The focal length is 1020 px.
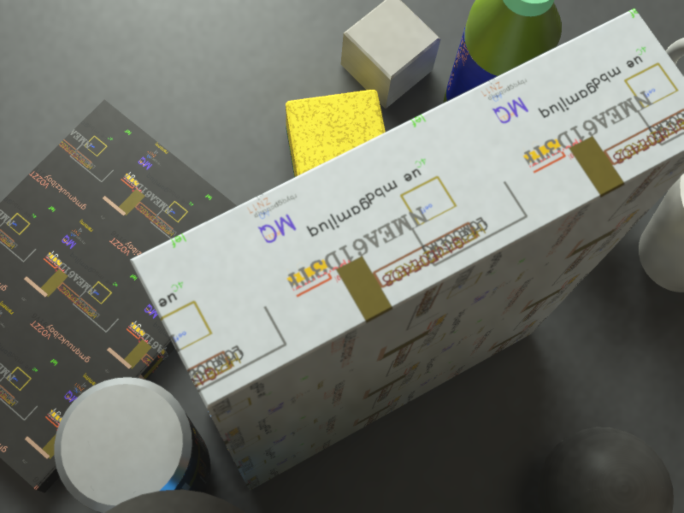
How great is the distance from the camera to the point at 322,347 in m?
0.325

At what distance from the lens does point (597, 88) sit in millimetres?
355

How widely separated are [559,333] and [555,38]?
18.4 centimetres

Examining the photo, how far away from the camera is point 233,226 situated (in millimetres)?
334

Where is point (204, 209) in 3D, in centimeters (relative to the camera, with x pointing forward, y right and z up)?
(63.3, -8.5, 2.9)

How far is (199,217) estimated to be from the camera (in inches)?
24.86

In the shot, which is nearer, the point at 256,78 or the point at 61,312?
the point at 61,312

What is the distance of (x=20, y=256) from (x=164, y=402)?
179mm

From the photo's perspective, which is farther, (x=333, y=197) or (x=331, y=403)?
(x=331, y=403)

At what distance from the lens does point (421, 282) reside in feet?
1.085

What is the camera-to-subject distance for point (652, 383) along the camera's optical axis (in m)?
0.634

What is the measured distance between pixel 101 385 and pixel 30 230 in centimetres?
16.5

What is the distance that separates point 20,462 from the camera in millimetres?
582

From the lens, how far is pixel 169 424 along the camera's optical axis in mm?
493

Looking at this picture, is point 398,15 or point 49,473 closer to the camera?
point 49,473

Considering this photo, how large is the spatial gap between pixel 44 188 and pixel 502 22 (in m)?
0.295

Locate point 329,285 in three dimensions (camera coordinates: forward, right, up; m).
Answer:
(0.329, -0.004, -0.010)

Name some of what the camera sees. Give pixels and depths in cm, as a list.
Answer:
- box [418, 246]: 33.4 cm
- can [128, 445]: 48.9 cm
- block [389, 50]: 64.7 cm
- book [85, 275]: 61.7 cm
